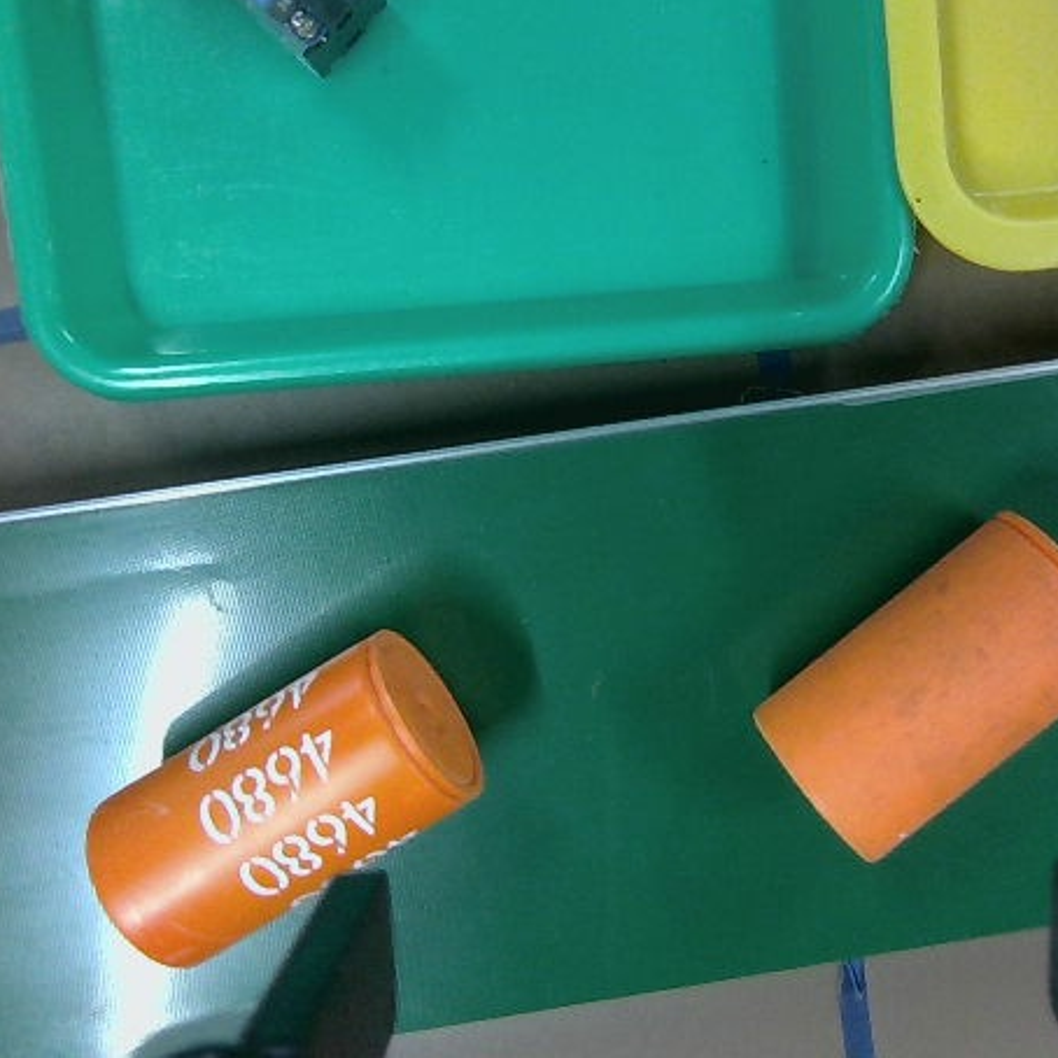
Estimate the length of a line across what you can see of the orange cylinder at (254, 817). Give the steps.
Physical size ~ 9.1 cm
Endpoints: (106, 906), (452, 699)
Size in the image = sqrt((452 - 106)**2 + (906 - 699)**2) = 403 px
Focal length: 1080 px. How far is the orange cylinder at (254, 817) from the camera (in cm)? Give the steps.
Depth = focal length * physical size / size in the image = 1080 * 9.1 / 403 = 24.4 cm
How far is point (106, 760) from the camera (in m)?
0.275
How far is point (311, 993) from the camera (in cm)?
11.4
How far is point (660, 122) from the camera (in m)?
0.325
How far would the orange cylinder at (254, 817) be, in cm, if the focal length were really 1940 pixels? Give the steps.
Depth = focal length * physical size / size in the image = 1940 * 9.1 / 403 = 43.8 cm
